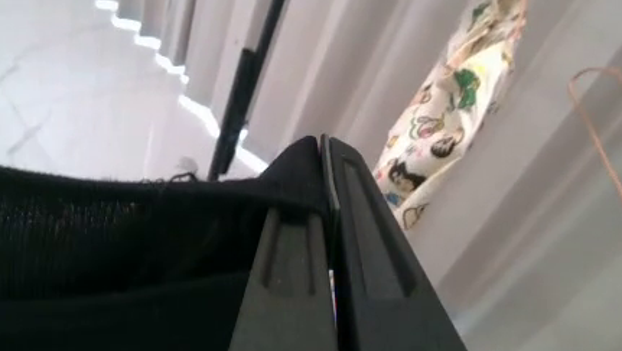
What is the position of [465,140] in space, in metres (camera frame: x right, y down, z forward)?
(0.145, -0.034, 0.450)

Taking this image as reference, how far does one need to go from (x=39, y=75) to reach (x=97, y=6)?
24.49 inches

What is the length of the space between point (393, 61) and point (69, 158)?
1.045 meters

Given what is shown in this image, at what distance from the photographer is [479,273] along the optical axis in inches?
47.79

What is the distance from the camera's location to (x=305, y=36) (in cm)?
140.1

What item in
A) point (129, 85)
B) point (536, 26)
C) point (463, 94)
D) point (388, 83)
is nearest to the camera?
point (463, 94)

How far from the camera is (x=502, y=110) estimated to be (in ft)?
3.540

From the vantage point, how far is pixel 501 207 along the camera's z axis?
3.732 feet

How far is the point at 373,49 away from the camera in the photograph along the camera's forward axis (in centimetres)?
128.9

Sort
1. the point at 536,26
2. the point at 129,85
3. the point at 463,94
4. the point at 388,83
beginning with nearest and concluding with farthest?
1. the point at 463,94
2. the point at 536,26
3. the point at 388,83
4. the point at 129,85

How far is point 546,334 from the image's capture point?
1.115 metres

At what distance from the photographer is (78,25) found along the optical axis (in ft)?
6.485

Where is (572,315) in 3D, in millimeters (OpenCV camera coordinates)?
(579, 311, 1071)

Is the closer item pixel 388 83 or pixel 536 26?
pixel 536 26

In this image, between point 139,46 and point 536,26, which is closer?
point 536,26

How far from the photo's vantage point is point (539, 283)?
3.618 ft

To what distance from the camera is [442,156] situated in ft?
1.518

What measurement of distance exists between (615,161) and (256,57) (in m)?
0.738

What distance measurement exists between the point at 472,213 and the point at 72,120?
1323mm

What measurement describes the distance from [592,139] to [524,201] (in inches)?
7.93

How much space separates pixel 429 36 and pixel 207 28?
860 mm

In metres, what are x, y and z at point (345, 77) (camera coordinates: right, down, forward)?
(0.099, -0.290, 1.366)

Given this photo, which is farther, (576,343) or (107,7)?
(107,7)
